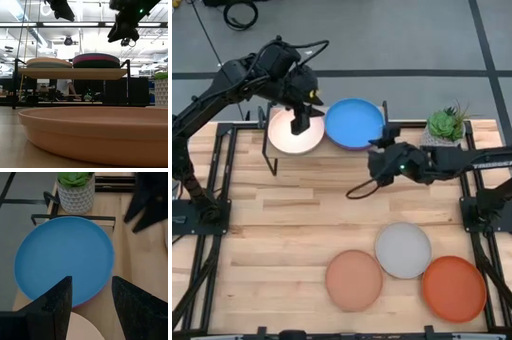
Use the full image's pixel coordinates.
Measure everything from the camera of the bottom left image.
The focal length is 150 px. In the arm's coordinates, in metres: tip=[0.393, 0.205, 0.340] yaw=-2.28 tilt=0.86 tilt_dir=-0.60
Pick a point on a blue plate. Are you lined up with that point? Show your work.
Blue plate: pixel (63, 261)
Where the gripper would land if lowered vertically: (101, 326)
Error right in the picture ≈ -0.068 m
Error up in the picture ≈ 0.112 m
Picture right, in the arm's axes = (cos(yaw), sin(yaw)) = (cos(-2.28), sin(-2.28)) = (-0.651, -0.759)
Picture up, in the arm's axes = (-sin(yaw), cos(yaw)) = (0.759, -0.651)
Move = error right × picture right + error up × picture up = -0.068 × (-0.651, -0.759) + 0.112 × (0.759, -0.651) = (0.129, -0.021) m
New position = tip + move = (0.393, 0.205) + (0.129, -0.021) = (0.522, 0.184) m
Distance to move = √(0.129² + (-0.021)²) = 0.131 m
Lined up (within 0.02 m)? 0.131 ≥ 0.02, so no
